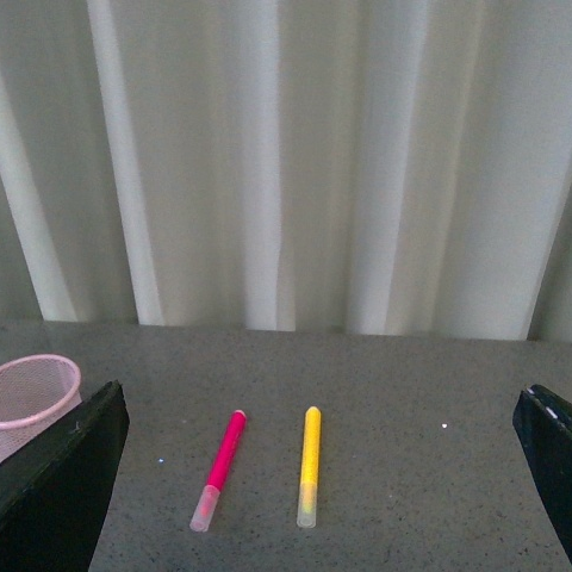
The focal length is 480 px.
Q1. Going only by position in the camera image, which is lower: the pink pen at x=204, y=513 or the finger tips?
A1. The pink pen at x=204, y=513

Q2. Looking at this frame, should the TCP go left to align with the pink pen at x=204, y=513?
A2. Yes

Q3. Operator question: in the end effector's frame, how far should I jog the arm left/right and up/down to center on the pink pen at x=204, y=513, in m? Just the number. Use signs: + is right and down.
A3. -0.067, 0.286

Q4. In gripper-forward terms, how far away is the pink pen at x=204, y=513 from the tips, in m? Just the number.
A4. 0.172

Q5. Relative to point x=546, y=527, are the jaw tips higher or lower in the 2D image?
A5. Higher

